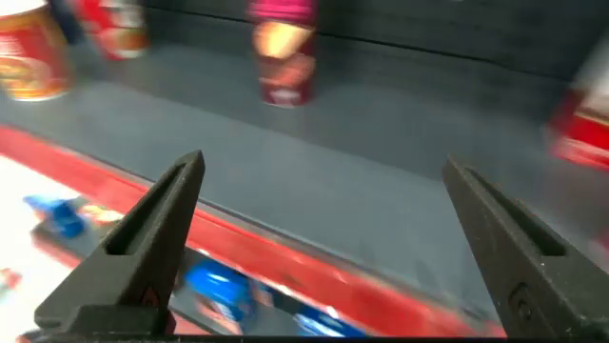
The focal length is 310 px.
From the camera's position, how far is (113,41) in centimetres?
48.0

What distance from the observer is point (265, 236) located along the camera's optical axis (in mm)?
245

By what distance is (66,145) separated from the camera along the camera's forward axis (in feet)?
1.063

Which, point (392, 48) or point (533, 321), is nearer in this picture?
point (533, 321)

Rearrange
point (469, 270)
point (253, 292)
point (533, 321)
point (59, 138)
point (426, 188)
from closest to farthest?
point (533, 321), point (469, 270), point (426, 188), point (59, 138), point (253, 292)

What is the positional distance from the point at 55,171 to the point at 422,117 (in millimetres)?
407

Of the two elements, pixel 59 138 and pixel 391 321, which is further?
pixel 59 138

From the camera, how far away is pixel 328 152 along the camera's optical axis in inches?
12.35

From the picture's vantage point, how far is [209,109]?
0.376 meters

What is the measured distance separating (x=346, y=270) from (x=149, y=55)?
0.466 m

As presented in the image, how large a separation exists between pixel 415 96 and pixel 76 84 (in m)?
0.458

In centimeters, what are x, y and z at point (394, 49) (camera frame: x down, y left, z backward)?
(-16.0, -11.9, -40.5)

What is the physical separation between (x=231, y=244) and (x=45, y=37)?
37.5 cm

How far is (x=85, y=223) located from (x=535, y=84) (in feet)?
2.979

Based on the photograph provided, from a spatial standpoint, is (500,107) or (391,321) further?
(500,107)

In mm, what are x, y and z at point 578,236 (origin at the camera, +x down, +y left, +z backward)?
(50, -208, -234)

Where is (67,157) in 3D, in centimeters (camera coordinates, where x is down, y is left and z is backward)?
(-1.4, 24.0, -31.3)

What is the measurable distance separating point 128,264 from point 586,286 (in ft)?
0.338

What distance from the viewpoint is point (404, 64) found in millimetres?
410

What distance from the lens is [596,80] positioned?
27.6 cm

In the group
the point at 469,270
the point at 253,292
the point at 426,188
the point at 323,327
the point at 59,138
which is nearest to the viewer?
the point at 469,270

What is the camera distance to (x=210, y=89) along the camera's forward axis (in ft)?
1.358

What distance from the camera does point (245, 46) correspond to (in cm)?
50.2
